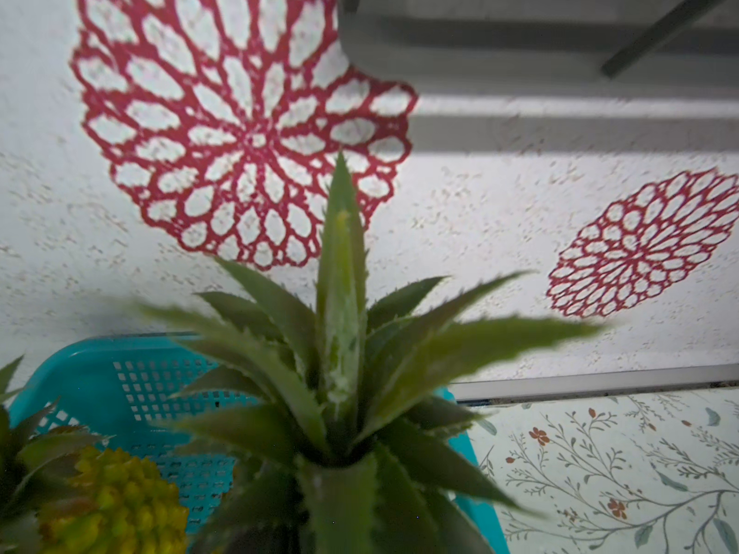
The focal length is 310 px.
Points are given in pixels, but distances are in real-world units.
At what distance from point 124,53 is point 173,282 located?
15.6cm

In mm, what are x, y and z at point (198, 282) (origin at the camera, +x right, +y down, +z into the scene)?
(-148, 4, 253)

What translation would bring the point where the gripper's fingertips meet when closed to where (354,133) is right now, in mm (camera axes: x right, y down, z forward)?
(-1, -138, 107)

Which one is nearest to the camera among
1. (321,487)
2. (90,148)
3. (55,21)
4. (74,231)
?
(321,487)

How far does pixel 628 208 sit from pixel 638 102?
0.09m

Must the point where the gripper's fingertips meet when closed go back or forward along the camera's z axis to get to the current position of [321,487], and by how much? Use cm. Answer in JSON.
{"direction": "back", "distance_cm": 3.3}

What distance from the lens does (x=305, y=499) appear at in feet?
0.20

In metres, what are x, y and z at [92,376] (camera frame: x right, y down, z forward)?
(-0.254, 0.085, 0.259)

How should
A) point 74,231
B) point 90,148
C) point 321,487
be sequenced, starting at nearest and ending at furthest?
point 321,487 → point 90,148 → point 74,231

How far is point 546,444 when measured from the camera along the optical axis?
351mm

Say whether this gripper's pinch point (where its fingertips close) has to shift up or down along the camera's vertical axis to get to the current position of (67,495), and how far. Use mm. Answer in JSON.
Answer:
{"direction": "down", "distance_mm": 51}

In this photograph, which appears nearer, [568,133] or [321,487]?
[321,487]

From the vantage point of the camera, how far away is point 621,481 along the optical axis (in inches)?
13.12

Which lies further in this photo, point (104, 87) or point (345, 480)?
point (104, 87)

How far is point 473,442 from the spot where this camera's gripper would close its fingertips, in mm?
297

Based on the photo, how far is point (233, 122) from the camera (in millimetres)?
184

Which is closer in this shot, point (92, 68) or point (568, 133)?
point (92, 68)

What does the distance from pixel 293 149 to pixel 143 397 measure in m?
0.27

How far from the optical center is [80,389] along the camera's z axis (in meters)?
0.26

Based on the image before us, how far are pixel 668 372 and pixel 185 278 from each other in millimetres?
597

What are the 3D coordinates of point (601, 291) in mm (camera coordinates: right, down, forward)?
(238, 14, 349)

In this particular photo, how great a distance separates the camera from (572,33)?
18.8cm

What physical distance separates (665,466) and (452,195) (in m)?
0.35

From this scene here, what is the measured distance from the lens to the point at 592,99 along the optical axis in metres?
0.22

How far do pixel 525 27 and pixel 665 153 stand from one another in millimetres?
158

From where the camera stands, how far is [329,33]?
167 mm

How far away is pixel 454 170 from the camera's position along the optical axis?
232mm
